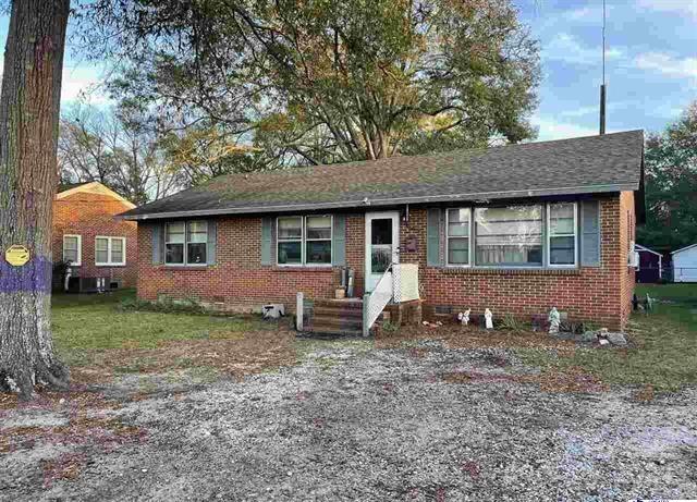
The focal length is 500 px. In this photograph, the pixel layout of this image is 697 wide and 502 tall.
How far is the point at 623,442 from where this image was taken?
4.01 m

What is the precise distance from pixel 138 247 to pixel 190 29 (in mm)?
8595

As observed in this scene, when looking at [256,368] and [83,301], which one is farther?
[83,301]

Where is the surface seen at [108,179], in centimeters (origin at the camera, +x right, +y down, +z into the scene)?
(-1850, -554, 3891)

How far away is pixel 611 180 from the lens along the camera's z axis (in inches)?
355

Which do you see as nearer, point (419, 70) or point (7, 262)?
point (7, 262)

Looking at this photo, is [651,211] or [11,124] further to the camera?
[651,211]

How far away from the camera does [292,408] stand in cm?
499

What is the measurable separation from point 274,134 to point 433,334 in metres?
16.1

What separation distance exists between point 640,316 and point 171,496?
13235 mm

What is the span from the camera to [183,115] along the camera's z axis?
11.9 metres

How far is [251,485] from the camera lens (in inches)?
129

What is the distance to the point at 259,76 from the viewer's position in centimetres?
956

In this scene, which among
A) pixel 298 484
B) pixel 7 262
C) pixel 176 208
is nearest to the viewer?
pixel 298 484

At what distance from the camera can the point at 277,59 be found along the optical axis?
8.81 m

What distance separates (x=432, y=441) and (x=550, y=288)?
660cm

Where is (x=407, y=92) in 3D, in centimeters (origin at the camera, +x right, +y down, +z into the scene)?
(263, -705, 2239)

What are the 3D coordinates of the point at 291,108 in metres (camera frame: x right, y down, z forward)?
(-1.26, -3.16, 11.17)

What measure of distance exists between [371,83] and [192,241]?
757 centimetres

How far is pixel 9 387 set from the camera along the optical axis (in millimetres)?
5258

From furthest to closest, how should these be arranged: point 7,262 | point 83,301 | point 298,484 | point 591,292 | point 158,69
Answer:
1. point 83,301
2. point 158,69
3. point 591,292
4. point 7,262
5. point 298,484

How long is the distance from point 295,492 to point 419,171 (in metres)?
10.8

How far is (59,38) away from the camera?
5832mm
